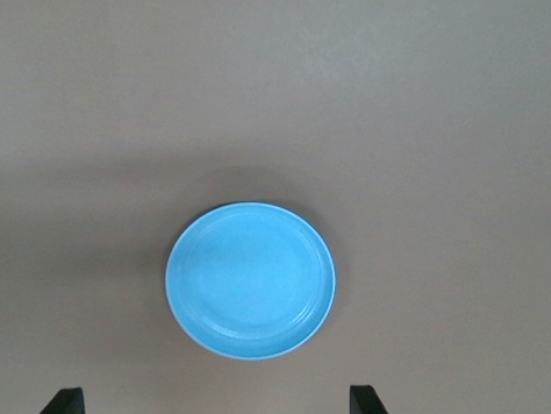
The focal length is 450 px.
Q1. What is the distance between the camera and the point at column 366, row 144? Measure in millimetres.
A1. ~514 millimetres

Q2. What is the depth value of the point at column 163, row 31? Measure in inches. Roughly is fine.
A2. ~19 inches

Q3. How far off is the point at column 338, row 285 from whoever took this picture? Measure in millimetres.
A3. ~551 millimetres

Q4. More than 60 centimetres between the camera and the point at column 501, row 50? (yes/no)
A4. no

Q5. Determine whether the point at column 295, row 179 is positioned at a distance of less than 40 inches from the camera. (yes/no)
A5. yes

